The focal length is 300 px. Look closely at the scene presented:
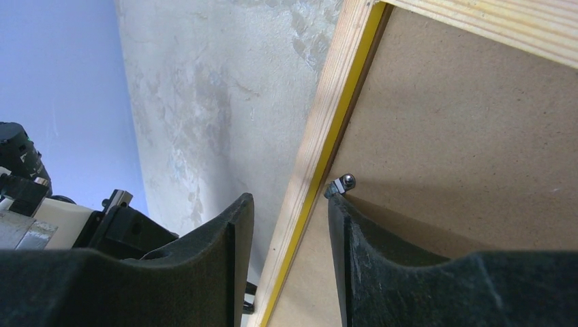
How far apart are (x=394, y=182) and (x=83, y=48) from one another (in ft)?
1.943

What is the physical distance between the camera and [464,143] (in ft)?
0.327

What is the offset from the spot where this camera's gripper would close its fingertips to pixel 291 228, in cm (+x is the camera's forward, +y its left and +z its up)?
(2.7, 0.0, -2.1)

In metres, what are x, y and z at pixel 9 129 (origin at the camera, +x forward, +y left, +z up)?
(0.195, 0.190, 0.026)

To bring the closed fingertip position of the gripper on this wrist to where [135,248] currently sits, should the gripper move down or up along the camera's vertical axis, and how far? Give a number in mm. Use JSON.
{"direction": "down", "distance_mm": 37}

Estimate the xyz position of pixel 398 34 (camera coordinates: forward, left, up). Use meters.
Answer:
(0.108, -0.038, 0.049)

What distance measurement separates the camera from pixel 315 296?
0.187m

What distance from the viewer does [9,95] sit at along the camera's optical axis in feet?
1.513

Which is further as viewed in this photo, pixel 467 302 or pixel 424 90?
pixel 424 90

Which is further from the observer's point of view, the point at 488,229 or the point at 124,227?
the point at 124,227

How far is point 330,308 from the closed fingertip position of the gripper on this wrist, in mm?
78

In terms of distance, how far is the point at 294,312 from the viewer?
0.210 meters

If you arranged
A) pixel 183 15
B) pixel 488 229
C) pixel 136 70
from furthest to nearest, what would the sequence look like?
pixel 136 70
pixel 183 15
pixel 488 229

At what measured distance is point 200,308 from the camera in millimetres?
65

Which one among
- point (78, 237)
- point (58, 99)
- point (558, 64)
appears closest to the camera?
point (558, 64)

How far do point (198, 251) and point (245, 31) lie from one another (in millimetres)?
173

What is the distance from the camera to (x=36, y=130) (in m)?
0.491

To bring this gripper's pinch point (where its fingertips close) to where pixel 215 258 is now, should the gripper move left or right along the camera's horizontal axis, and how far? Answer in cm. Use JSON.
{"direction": "left", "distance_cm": 1.9}

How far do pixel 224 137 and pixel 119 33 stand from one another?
39.1 centimetres

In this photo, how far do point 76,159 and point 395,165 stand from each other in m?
0.605

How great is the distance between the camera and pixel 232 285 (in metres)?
0.097

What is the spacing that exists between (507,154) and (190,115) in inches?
11.46

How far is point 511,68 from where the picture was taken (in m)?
0.085

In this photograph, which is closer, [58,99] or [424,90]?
[424,90]

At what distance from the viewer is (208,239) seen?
0.087 meters

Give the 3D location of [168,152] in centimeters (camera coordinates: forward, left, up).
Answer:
(40.8, 17.5, 2.3)

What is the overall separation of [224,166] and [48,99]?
1.402ft
